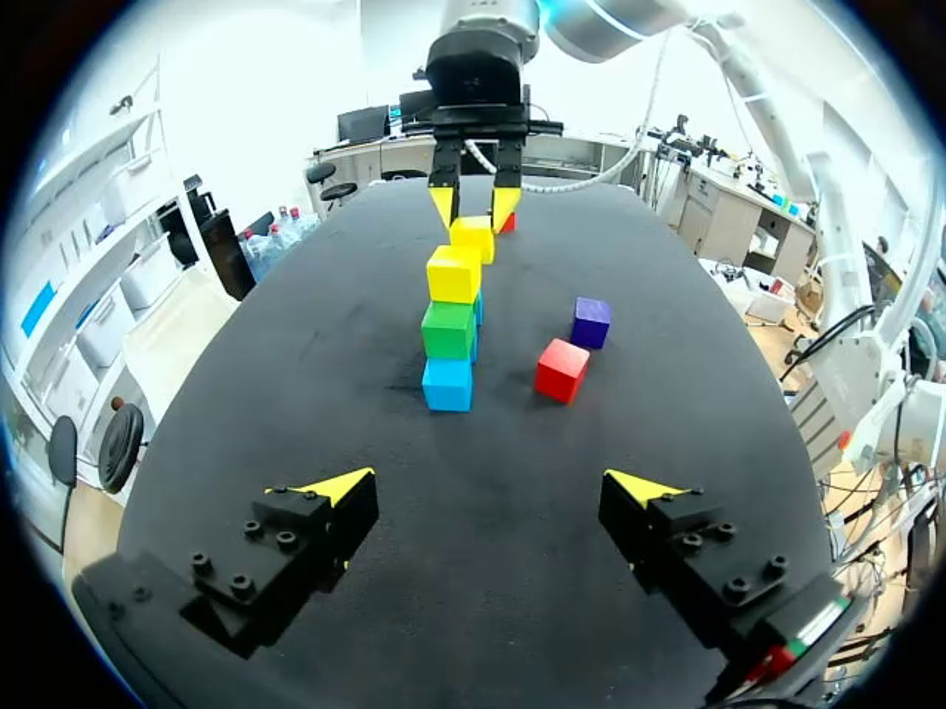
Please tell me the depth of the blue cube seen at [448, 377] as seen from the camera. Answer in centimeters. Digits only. 20.5
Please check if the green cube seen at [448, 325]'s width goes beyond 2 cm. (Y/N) Y
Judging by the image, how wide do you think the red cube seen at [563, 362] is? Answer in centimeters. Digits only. 3.3
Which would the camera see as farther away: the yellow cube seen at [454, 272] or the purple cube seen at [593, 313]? purple cube
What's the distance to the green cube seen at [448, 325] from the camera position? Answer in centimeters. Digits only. 19.8
